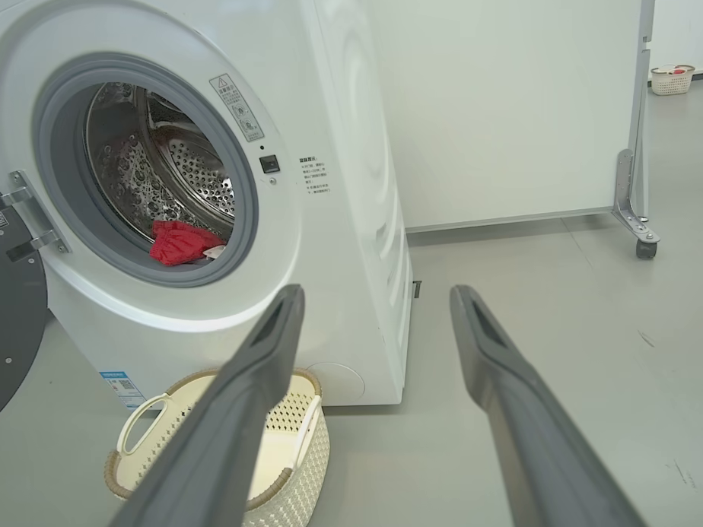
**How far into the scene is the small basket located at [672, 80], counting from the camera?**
about 214.7 centimetres

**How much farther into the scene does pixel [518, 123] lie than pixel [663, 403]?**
about 39.9 centimetres

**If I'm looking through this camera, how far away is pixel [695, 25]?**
about 222.6 centimetres

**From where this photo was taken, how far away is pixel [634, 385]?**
about 55.4 centimetres

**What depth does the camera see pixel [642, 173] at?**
about 90.8 centimetres

